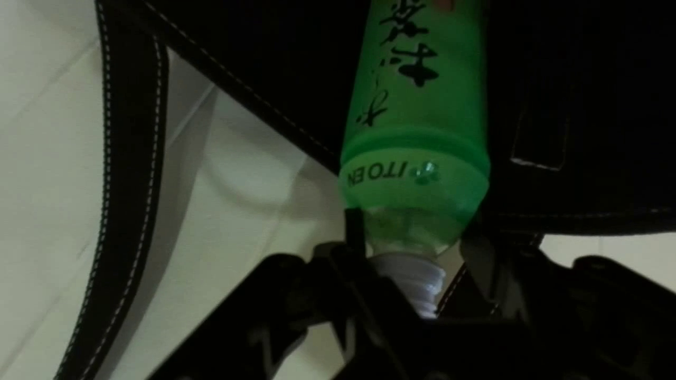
Which is closer to the camera if you compare the spot at pixel (147, 139) and the pale ribbed cap at (414, 274)?
The pale ribbed cap at (414, 274).

Find the depth of the spot at pixel (491, 255). No need to be exact.
About 135 mm.

I'm wondering how far the pale ribbed cap at (414, 274) is from the green ITO EN bottle at (417, 105). No need to be exact.
About 68 mm.

distance from camera to the spot at pixel (71, 187)? No need to be exact.
About 220 mm.

If you measured straight from the spot at pixel (224, 48) to the spot at pixel (71, 187) with a ruler, what would you get? No need to be exact.
About 123 mm.

how far away is the green ITO EN bottle at (417, 105) from the camera in this shot
No need to be exact.
About 159 mm.

Work out how far the spot at pixel (491, 255) is from the spot at pixel (407, 282). No need to be exact.
About 31 mm.

Which is further into the scene, the spot at pixel (224, 48) or the spot at pixel (407, 282)?
The spot at pixel (224, 48).

